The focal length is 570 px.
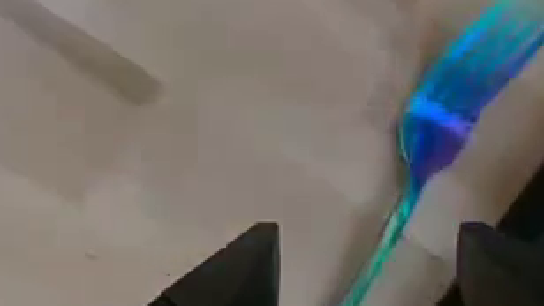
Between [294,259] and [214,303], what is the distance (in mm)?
119

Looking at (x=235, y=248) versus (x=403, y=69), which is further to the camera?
(x=403, y=69)

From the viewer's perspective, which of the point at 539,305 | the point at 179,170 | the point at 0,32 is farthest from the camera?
the point at 179,170

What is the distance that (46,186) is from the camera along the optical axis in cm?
16.6

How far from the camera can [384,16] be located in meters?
0.169

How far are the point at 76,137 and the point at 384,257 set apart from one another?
0.347ft

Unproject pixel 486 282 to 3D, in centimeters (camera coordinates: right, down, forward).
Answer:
(3.4, 2.1, 8.9)

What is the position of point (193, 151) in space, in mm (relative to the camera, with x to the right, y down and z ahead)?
(-23, -1, 171)

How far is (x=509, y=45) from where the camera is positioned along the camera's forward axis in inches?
7.06

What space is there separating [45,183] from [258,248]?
97 mm

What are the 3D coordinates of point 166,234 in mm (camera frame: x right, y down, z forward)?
(-32, 25, 177)

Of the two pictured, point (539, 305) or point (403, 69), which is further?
point (403, 69)

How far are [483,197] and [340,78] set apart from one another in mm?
69

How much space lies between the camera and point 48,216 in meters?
0.168

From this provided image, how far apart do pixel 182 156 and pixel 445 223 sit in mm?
93

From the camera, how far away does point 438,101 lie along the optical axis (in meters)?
0.179

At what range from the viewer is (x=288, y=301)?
0.632ft

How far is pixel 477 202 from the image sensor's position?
0.641 feet

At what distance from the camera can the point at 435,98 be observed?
0.587ft

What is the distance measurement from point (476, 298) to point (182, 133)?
0.100m

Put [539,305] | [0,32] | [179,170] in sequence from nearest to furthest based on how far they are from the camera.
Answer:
1. [539,305]
2. [0,32]
3. [179,170]

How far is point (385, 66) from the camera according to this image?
0.571ft

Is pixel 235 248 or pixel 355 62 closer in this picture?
pixel 235 248
